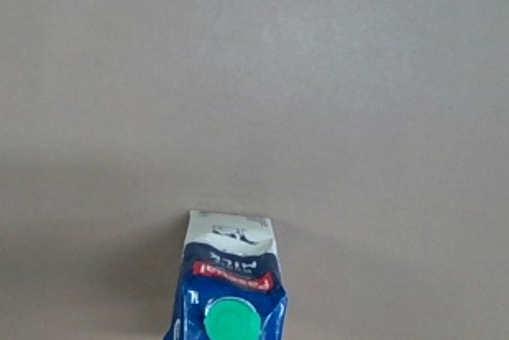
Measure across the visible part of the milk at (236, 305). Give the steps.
Actual span ~ 7.0 cm
Edges: (176, 300), (284, 310)
Span in pixels = sqrt((284 - 176)**2 + (310 - 300)**2) = 108 px
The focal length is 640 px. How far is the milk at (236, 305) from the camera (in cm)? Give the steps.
Depth = focal length * actual span / span in pixels = 640 * 7.0 / 108 = 41.5 cm
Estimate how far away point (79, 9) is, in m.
0.564
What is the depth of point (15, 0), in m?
0.563
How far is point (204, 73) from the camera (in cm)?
57.2
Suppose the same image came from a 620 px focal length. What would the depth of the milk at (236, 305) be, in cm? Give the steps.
Depth = focal length * actual span / span in pixels = 620 * 7.0 / 108 = 40.2 cm
